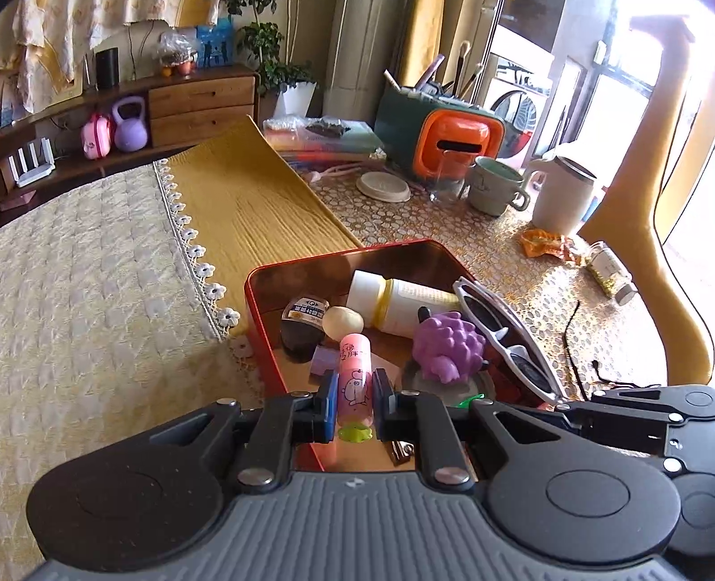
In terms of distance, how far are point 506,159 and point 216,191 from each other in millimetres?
2047

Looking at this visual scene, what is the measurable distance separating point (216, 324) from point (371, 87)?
1.596 metres

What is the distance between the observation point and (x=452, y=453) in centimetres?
6.6

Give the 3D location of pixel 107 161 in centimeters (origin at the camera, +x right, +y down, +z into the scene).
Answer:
(-113.4, -62.8, 113.7)

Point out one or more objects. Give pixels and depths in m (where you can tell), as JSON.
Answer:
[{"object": "white bottle", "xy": [402, 304], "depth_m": 0.254}, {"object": "purple spiky toy", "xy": [447, 346], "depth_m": 0.205}, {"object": "red tin", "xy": [264, 330]}, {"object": "dark round container", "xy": [301, 328], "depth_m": 0.257}, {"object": "pink tube", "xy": [355, 384], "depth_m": 0.134}, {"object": "patterned tablecloth", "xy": [513, 250], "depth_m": 0.443}]

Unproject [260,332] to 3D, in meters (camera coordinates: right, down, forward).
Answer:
(-0.059, 0.022, 0.204)

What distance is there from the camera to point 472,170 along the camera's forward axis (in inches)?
18.96

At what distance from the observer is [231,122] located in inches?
52.81

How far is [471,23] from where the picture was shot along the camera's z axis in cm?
109.3

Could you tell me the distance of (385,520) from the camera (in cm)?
4.8

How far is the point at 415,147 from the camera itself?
46.4 cm

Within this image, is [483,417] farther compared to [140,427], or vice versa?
[140,427]

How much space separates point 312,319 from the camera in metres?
0.261

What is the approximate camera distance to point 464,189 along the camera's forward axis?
20.62 inches

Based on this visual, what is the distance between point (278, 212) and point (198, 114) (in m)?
1.262

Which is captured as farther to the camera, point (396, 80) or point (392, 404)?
point (396, 80)

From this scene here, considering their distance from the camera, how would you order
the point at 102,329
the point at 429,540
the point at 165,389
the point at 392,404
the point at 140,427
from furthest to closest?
the point at 102,329, the point at 165,389, the point at 140,427, the point at 392,404, the point at 429,540

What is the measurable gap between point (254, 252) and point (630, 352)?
500mm
